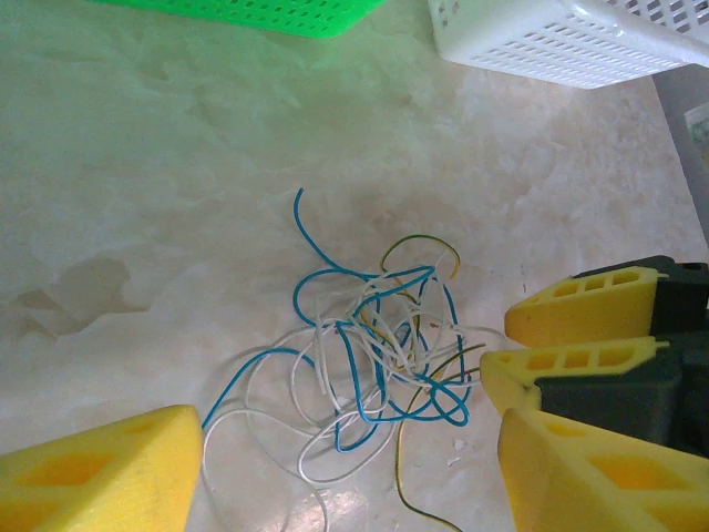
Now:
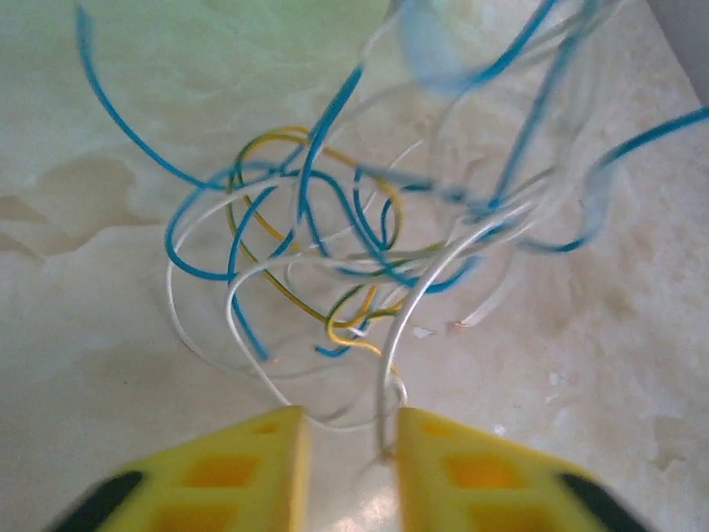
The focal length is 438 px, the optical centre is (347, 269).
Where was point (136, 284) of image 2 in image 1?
[121, 357]
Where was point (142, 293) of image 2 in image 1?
[124, 364]
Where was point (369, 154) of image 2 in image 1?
[326, 248]
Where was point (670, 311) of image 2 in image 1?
hidden
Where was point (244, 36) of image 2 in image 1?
[234, 147]
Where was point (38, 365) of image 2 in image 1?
[45, 415]
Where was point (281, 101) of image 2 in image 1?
[257, 204]
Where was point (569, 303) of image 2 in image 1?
hidden
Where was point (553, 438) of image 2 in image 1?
[446, 493]
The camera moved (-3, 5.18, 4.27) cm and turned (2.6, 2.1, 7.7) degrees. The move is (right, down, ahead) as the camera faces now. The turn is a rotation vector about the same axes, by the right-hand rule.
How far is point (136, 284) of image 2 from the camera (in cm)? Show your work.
In image 1: (121, 357)
Lens distortion: small
With the camera's turn undone = (121, 357) rotated by (-2.6, -2.1, -7.7) degrees = (113, 411)
Disparity in y = 411 - 284 = 127 px
Pixels from centre = 411 - 269 = 142 px
Depth = (focal length * move down - pixels from centre * move ahead) / disparity = (438 * 5.18 - 142 * 4.27) / 127 = (2268.84 - 606.34) / 127 = 1662.5 / 127 = 13.1 cm
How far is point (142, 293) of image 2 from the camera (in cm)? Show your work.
In image 1: (124, 364)
Lens distortion: small
With the camera's turn undone = (124, 364) rotated by (-2.6, -2.1, -7.7) degrees = (117, 418)
Disparity in y = 418 - 293 = 125 px
Pixels from centre = 418 - 269 = 149 px
Depth = (focal length * move down - pixels from centre * move ahead) / disparity = (438 * 5.18 - 149 * 4.27) / 125 = (2268.84 - 636.23) / 125 = 1632.61 / 125 = 13.1 cm
